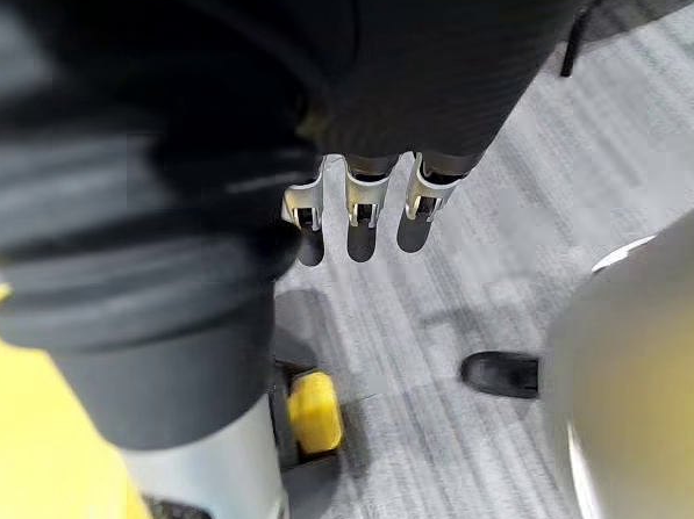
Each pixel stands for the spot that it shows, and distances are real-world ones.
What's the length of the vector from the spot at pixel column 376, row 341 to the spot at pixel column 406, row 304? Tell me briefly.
Around 8.5 cm.

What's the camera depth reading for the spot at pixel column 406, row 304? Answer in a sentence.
It's 62.0 cm away.

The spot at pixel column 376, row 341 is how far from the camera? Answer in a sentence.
It's 61.4 cm away.

